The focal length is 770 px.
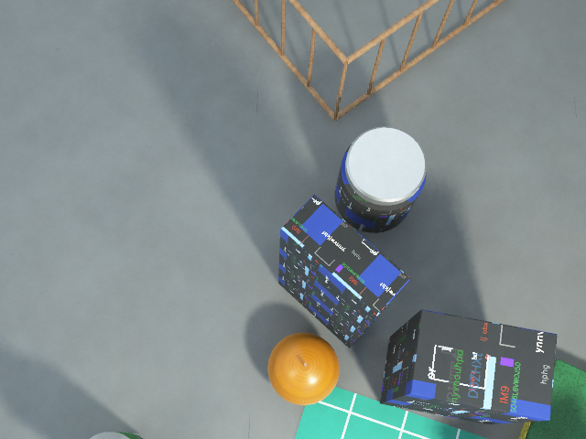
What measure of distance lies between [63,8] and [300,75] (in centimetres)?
28.2

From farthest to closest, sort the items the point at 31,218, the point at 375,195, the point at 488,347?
the point at 31,218 > the point at 375,195 > the point at 488,347

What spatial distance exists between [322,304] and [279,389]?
0.092 meters

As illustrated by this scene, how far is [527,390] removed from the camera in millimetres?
591

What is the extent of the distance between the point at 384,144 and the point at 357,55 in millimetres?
86

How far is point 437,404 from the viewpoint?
638 mm

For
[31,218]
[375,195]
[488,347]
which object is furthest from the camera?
[31,218]

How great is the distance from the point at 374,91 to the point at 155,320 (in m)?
0.337

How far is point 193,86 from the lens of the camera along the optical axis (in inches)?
33.17

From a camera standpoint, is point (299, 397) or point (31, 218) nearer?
point (299, 397)

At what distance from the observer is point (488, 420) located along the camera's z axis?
0.698 metres

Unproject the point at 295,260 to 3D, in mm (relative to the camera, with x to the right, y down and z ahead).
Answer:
(2, 33, 630)

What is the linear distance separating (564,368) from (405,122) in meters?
0.298

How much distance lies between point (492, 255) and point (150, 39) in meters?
0.439

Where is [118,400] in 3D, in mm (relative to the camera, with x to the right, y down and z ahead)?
(-171, 177, 748)

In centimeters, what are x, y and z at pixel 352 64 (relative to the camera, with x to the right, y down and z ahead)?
(6.5, -17.2, 85.4)

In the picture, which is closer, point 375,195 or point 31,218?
point 375,195

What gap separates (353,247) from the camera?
57.9 centimetres

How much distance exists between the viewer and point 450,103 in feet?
2.770

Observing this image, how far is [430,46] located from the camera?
86.3 cm

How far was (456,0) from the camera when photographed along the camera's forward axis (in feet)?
2.886

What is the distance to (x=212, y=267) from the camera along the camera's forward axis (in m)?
0.787
